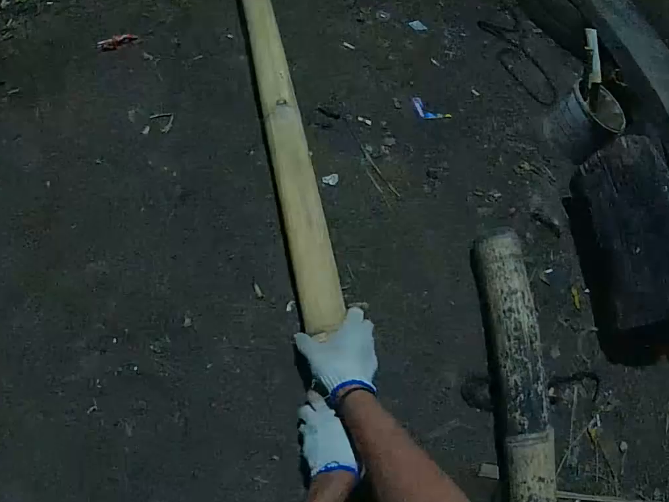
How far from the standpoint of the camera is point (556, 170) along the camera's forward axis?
93.3 centimetres

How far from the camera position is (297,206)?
659mm

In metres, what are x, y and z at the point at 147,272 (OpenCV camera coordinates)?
(-0.323, 0.032, 0.647)

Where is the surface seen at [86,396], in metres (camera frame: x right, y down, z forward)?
(-0.414, 0.234, 0.551)

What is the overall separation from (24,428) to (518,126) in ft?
4.260

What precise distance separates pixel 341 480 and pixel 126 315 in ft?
1.442

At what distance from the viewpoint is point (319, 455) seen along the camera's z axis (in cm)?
49.4

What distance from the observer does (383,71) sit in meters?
0.966

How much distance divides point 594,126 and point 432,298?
0.627 metres

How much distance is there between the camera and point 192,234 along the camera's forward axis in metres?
0.684

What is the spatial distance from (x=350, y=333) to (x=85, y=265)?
0.477 meters

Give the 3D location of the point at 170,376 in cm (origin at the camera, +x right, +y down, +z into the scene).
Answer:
(-26.5, 20.0, 59.5)

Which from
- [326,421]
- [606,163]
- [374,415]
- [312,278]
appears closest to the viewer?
[374,415]

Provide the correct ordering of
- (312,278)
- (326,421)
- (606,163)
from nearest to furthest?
(326,421)
(312,278)
(606,163)

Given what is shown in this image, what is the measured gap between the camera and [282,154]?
0.693m

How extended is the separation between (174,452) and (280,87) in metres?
0.682

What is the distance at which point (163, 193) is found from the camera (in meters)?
0.698

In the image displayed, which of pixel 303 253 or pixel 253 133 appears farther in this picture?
pixel 253 133

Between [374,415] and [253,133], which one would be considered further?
[253,133]

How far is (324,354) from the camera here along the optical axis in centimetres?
57.1

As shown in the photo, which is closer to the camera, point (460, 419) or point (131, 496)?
point (131, 496)

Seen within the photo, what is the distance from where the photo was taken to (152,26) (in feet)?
2.854

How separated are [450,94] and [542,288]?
1.753 ft
